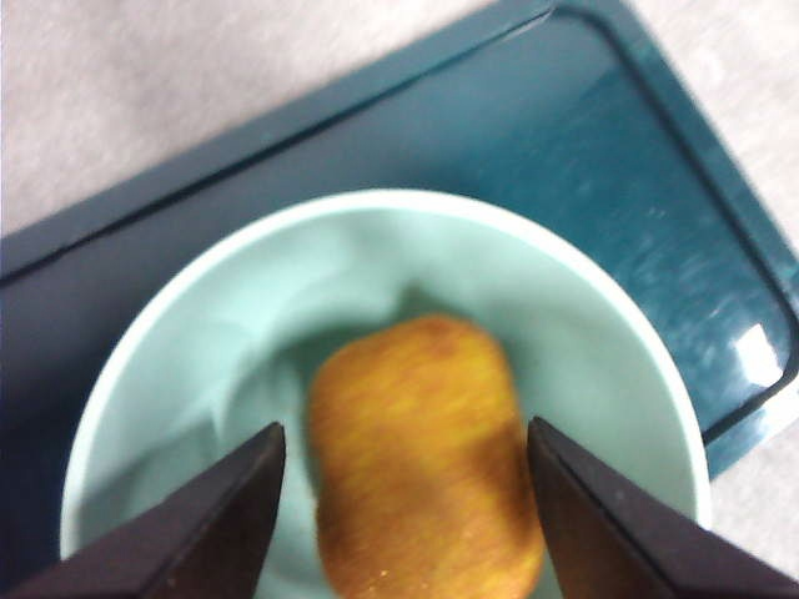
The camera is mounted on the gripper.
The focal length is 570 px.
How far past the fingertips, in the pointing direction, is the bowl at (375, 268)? About 1.4 inches, forward only.
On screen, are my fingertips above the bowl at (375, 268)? No.
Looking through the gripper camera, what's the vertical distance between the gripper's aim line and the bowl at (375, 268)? I'd say 1.1 inches up.
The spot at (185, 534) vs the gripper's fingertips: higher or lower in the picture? In the picture, the spot at (185, 534) appears lower than the gripper's fingertips.
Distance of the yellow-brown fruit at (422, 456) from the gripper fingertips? Close to 0.3 inches.
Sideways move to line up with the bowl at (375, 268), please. About 0.4 inches to the left.
